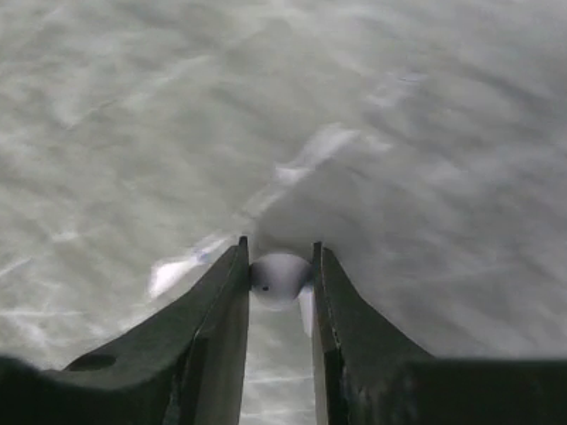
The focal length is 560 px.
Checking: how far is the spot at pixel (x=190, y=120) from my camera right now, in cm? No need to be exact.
14 cm.

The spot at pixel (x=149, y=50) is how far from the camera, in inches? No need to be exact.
5 in.

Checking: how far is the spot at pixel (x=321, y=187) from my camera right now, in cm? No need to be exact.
14 cm.

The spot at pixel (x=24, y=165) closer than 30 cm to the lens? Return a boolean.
True

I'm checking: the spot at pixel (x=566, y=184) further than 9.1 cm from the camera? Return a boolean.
True

